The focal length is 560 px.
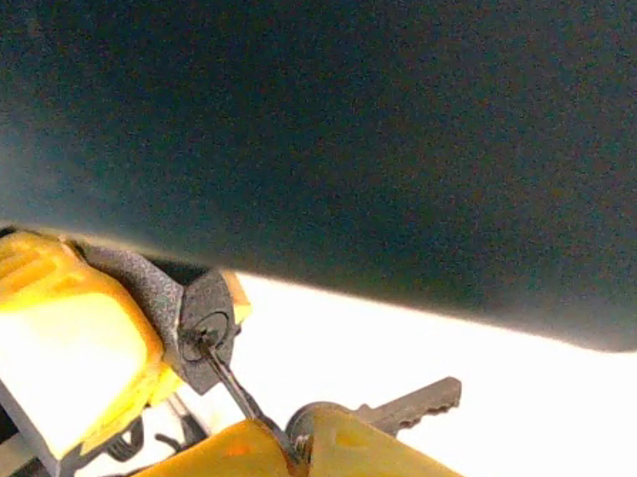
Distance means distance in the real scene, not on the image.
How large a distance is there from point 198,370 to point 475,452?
12.7 centimetres

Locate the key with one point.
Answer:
[411,406]

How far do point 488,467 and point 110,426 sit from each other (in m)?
0.133

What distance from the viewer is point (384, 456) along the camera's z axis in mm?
77

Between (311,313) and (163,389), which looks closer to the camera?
(163,389)

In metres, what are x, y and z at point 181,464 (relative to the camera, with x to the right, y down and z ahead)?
(-0.018, 0.030, 0.073)

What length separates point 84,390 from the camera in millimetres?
107

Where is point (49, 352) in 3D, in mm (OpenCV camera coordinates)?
(-52, 22, 105)

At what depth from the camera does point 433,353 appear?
20.6cm

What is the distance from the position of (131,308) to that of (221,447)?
0.037m

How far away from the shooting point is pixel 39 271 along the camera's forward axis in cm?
11.2

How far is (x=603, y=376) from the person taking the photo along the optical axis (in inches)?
5.75

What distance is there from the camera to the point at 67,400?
108mm

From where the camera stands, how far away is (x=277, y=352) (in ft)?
1.120

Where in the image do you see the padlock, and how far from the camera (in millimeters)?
(194, 319), 105 millimeters

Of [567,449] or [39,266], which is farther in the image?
[567,449]

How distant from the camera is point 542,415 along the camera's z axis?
0.550 feet

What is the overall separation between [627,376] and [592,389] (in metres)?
0.012

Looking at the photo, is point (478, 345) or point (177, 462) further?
point (478, 345)
